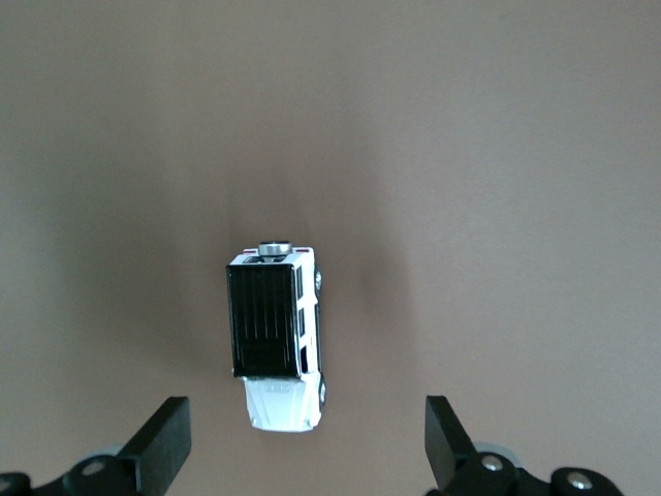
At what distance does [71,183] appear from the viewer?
0.993 ft

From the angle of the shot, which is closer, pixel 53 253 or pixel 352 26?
pixel 352 26

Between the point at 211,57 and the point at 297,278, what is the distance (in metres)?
0.168

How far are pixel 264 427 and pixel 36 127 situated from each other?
280 millimetres

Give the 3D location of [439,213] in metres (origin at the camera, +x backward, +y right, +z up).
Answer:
(-0.265, 0.070, 0.026)

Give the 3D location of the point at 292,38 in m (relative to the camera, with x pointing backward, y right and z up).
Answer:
(-0.267, -0.027, 0.143)

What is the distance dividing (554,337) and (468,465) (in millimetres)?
193

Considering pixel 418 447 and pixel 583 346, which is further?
pixel 418 447

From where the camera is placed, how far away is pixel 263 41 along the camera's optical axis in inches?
10.64

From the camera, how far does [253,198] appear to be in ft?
0.927

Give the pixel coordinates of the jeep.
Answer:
(274, 335)

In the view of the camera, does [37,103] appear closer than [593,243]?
No

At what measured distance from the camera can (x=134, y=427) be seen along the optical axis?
1.035 feet

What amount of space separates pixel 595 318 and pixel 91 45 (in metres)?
0.397

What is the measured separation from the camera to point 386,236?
271 mm

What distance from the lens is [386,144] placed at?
0.265 m

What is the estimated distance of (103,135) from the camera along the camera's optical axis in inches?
11.60

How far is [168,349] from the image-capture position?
0.305 metres
